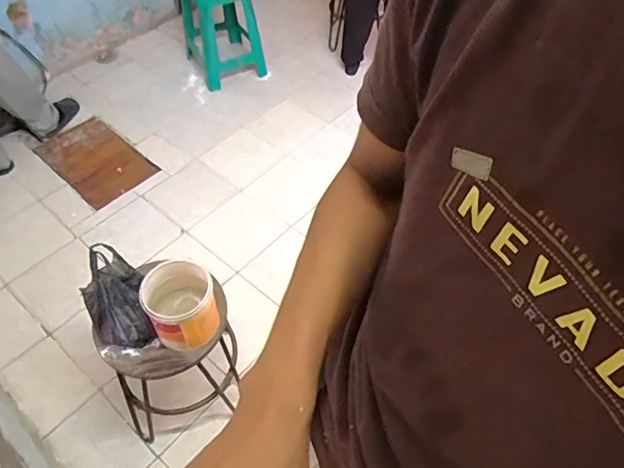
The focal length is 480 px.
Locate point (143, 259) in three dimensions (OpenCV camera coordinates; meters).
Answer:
(-0.637, 0.097, 1.831)

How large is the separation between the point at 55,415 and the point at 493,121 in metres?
1.624

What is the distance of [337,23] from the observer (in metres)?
2.702

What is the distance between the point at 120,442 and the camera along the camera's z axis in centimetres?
152.3

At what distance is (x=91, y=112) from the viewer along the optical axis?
2.490 metres

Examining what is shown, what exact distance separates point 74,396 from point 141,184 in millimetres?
908

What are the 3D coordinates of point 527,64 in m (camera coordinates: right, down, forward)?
(0.095, -0.075, 0.213)

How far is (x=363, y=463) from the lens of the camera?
0.399 metres

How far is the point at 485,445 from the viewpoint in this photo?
1.026ft

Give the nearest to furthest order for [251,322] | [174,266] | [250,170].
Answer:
[174,266] → [251,322] → [250,170]

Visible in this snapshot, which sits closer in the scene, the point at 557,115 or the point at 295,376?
the point at 557,115

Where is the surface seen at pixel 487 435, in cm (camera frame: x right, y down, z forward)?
(11.2, 12.9, 30.9)

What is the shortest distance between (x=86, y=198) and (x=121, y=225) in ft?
0.873

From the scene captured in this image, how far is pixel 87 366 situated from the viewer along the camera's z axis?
5.216 feet

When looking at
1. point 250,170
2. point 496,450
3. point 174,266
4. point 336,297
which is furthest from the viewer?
point 250,170

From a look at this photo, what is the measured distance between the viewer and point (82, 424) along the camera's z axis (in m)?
1.494

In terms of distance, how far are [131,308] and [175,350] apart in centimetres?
15.0

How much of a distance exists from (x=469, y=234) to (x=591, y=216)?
0.070 m

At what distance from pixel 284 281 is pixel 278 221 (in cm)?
37.1

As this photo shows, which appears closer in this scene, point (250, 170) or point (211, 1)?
point (250, 170)

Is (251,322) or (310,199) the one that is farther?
(310,199)

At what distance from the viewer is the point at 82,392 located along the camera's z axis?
1.512m

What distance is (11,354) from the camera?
62.99 inches
